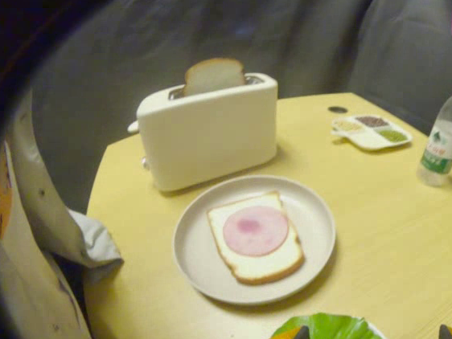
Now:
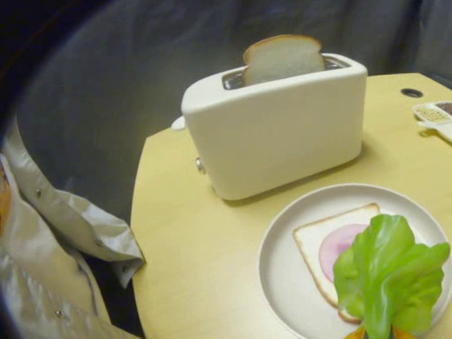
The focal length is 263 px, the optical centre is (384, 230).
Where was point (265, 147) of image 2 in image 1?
[194, 146]
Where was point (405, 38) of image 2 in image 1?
[344, 60]
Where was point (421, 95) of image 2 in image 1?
[346, 111]
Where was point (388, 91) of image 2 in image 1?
[316, 108]
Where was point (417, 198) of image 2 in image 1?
[318, 189]
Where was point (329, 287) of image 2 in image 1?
[228, 253]
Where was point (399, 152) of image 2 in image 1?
[312, 155]
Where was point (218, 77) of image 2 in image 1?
[166, 92]
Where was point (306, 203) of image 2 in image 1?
[220, 190]
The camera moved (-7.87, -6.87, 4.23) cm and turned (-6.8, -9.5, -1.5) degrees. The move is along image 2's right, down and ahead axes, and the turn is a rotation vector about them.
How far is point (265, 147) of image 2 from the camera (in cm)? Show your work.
Match in image 1: (194, 146)
Lens distortion: too large to triangulate
Estimated depth ≈ 25.5 cm
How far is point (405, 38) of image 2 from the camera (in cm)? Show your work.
Match in image 1: (344, 60)
Lens distortion: too large to triangulate
Estimated depth ≈ 60.8 cm
